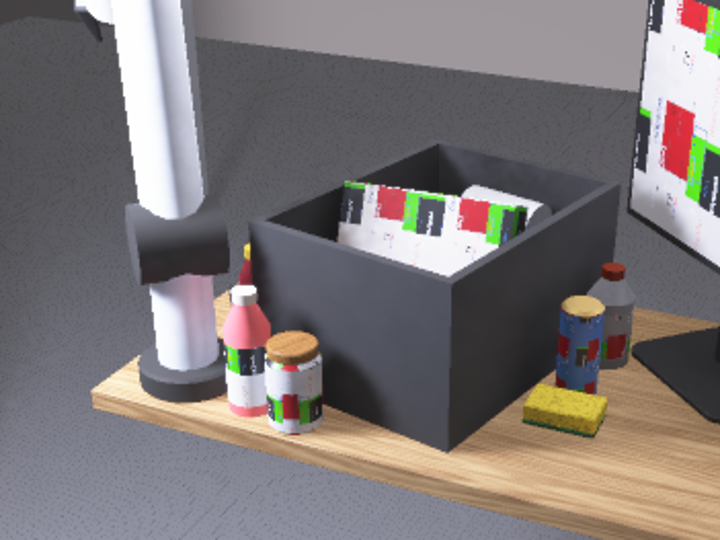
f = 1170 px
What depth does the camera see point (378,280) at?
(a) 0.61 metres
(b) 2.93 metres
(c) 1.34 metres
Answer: (c)
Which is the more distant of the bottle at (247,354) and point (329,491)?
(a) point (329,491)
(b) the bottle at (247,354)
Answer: (a)
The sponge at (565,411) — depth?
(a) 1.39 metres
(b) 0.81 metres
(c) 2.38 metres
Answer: (a)
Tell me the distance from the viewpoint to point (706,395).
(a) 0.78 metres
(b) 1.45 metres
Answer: (b)
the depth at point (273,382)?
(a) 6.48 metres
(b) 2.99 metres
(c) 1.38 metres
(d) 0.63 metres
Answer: (c)
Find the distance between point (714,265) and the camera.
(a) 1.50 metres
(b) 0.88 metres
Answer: (a)
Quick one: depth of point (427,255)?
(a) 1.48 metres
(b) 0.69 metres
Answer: (a)
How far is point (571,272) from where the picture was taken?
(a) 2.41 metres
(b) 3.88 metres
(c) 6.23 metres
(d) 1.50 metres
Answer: (d)
